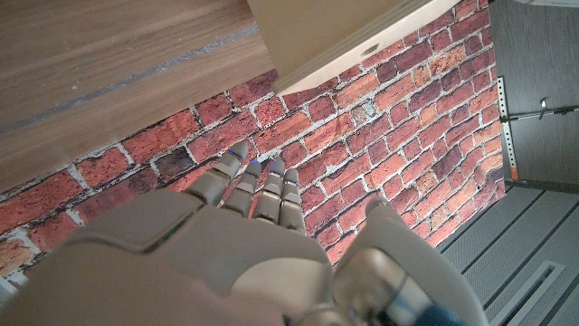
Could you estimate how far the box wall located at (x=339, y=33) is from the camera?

16.8 centimetres, roughly.

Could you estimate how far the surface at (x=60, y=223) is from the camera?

45.9 centimetres, roughly.

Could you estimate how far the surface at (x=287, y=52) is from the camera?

19.3 centimetres, roughly.

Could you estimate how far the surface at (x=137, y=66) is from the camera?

24.0 centimetres, roughly.

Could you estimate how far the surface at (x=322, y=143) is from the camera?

64.4 centimetres, roughly.

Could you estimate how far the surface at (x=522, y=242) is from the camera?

129.6 centimetres, roughly.

